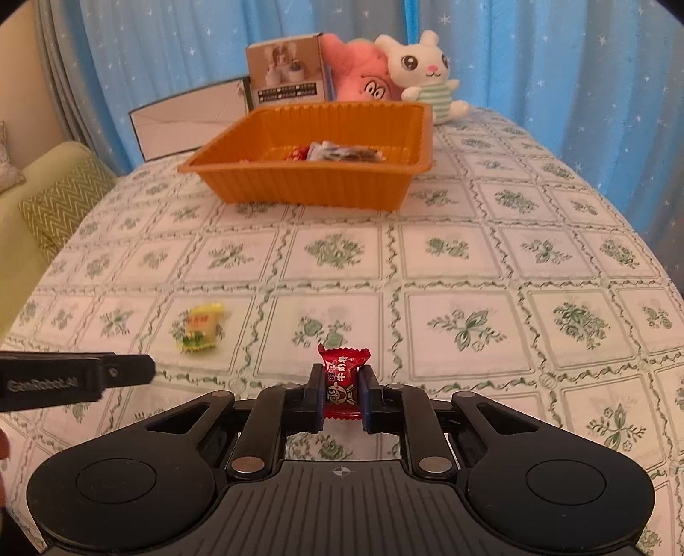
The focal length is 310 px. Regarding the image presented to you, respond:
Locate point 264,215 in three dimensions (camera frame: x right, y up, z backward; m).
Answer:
(-0.085, 0.088, -0.337)

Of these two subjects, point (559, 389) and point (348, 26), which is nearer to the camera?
point (559, 389)

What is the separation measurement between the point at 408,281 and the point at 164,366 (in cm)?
20.1

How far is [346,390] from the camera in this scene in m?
0.131

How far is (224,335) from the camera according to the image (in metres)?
0.228

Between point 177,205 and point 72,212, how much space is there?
926 mm

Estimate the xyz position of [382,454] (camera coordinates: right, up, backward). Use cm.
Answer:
(2.3, -8.7, -15.9)

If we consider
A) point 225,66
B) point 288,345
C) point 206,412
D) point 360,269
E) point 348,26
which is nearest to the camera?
point 206,412

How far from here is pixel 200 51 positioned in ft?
2.257

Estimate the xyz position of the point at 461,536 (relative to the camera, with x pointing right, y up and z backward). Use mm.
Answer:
(19, -38, -37)

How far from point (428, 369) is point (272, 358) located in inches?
4.07

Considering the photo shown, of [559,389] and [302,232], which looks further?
[302,232]

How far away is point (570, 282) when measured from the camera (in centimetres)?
22.6

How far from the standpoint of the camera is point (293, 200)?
335 millimetres

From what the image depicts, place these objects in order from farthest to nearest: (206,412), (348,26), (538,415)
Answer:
(348,26) → (538,415) → (206,412)

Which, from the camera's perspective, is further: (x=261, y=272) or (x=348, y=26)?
(x=348, y=26)

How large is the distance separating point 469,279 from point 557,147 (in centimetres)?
74.7

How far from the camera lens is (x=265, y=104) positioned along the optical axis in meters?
0.508

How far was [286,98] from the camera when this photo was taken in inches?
19.66

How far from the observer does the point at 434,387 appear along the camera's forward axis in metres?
0.183

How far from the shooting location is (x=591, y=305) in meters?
0.207

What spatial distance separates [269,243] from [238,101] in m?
0.374

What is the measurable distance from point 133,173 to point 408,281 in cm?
60.9
